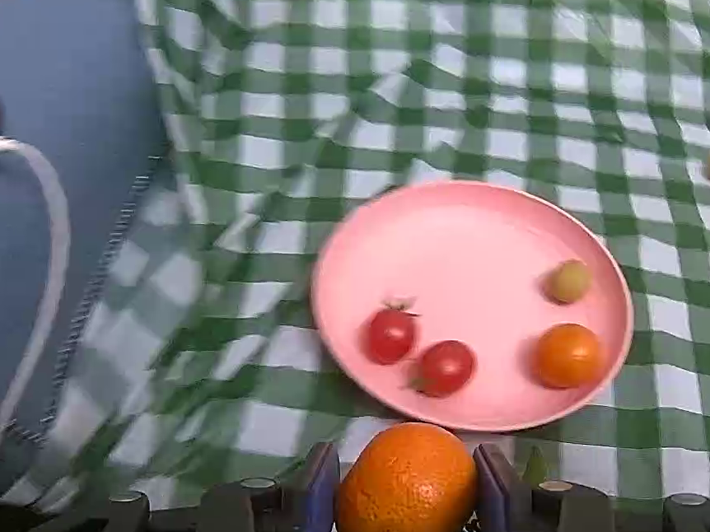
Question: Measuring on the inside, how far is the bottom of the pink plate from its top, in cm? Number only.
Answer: 2.1

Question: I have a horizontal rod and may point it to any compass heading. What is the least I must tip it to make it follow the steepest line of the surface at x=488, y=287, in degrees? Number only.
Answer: 1

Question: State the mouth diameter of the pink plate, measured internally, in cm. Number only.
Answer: 18.8

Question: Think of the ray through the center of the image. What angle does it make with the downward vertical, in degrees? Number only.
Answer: 42

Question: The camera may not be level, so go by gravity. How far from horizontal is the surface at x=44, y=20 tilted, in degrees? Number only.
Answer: 11

